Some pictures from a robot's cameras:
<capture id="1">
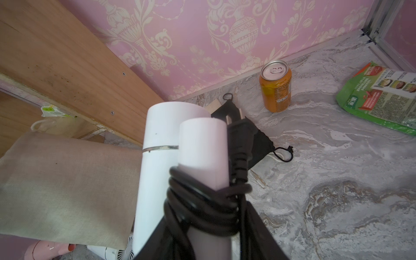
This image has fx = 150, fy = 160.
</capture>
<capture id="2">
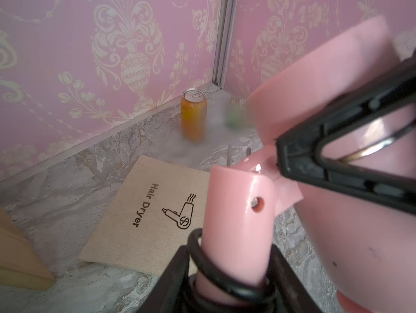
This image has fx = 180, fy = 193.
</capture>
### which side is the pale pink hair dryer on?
right

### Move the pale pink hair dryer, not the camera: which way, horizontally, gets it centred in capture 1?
right

